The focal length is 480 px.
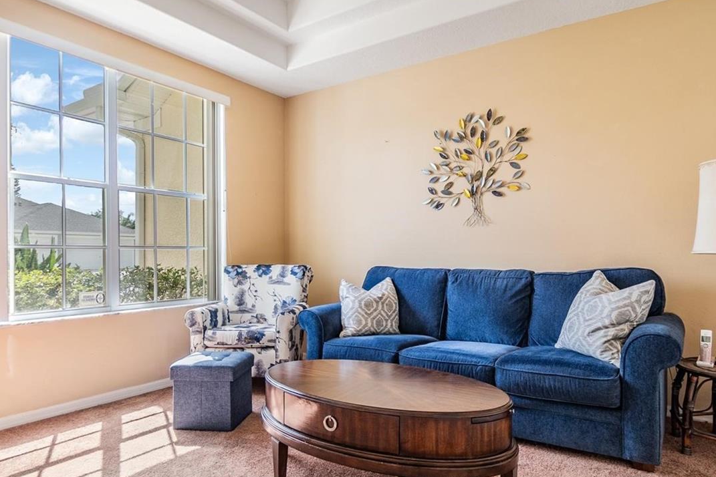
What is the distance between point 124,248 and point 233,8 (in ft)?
6.52

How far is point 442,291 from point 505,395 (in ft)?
5.42

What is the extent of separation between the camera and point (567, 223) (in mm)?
3381

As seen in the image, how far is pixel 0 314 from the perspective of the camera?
2992 mm

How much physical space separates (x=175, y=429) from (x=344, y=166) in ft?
8.92

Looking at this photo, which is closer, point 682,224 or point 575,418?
point 575,418

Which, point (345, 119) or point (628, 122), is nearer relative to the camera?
point (628, 122)

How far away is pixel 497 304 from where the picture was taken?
10.5ft

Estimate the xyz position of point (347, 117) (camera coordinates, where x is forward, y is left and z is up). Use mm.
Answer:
(4601, 87, 1133)

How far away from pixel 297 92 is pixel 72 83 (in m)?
2.04

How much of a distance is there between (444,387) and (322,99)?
3.50 meters

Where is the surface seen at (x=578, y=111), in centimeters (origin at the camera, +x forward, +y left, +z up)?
(338, -157, 89)

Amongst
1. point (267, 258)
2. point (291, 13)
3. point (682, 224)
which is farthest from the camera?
point (267, 258)

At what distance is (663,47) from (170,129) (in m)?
3.71

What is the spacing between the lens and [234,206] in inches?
177

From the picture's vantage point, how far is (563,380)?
2352 mm

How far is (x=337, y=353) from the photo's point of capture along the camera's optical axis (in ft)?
10.5

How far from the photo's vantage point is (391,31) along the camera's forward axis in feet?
12.0

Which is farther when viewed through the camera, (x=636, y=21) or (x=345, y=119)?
(x=345, y=119)

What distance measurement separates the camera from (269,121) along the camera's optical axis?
194 inches

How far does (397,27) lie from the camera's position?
363 cm

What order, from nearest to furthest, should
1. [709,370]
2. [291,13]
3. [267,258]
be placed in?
[709,370] → [291,13] → [267,258]

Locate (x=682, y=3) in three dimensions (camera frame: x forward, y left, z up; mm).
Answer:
(3038, -2062, 1485)
